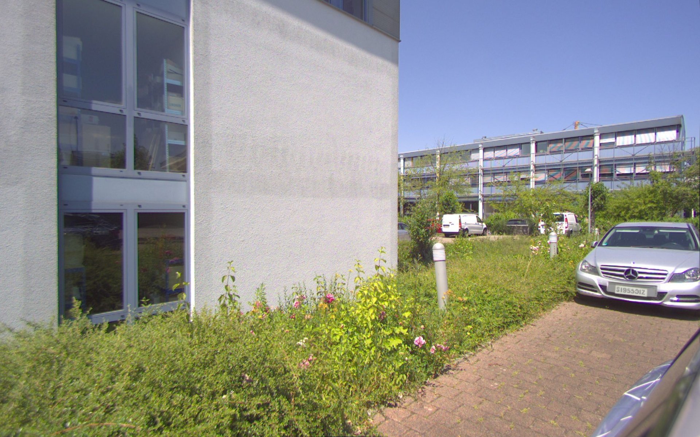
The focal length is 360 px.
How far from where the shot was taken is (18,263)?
491cm

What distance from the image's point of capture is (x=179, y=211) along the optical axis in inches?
256

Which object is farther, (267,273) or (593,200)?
(593,200)

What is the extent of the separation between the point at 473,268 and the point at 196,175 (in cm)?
558

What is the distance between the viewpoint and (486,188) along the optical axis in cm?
4462

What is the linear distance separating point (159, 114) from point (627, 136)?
42.3 m

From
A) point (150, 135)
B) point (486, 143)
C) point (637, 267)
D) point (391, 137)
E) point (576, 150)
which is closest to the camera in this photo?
point (637, 267)

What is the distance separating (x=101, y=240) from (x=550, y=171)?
4333 cm

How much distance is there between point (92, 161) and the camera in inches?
232

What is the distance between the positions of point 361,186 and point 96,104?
18.8 feet

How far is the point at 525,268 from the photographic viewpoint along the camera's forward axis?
7037 mm

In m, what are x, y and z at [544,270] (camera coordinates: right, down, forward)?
(3.76, 1.03, 6.85)

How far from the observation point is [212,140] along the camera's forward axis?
21.8 feet

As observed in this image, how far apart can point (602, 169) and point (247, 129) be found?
40.0m

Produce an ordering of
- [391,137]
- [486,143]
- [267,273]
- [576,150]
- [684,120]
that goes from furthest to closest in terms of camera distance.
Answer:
[486,143], [576,150], [684,120], [391,137], [267,273]

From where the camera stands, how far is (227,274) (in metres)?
6.90

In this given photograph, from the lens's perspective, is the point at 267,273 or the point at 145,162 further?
the point at 267,273

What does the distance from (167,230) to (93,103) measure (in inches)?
117

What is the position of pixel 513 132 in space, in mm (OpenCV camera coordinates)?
(22922, -10678, 49254)

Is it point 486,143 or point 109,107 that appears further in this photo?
point 486,143

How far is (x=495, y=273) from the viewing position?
21.5 feet

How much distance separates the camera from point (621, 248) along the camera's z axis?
644 centimetres

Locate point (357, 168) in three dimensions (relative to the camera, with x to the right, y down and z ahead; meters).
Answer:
(0.30, -1.14, 9.25)
